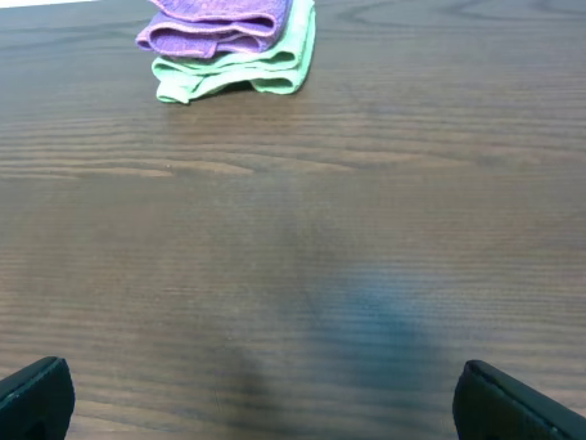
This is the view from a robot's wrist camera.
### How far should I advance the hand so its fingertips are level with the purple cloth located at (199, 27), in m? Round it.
Counting only the direction the gripper points, the purple cloth located at (199, 27) is ahead of the jaw tips by 0.31 m.

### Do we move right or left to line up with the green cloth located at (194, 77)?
To grasp the green cloth located at (194, 77), the jaws have to slide left.

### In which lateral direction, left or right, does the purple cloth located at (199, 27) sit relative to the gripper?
To center on the purple cloth located at (199, 27), the arm must translate left.

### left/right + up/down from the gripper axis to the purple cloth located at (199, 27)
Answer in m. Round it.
The alignment correction needed for the purple cloth located at (199, 27) in the tool frame is 0.05 m left and 0.07 m up.

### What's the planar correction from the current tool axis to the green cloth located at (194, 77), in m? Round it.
To center the green cloth located at (194, 77) on the tool axis, the gripper moves 0.06 m left and 0.03 m up.

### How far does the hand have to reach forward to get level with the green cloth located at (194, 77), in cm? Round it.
Counting only the direction the gripper points, the green cloth located at (194, 77) is ahead of the jaw tips by 32 cm.

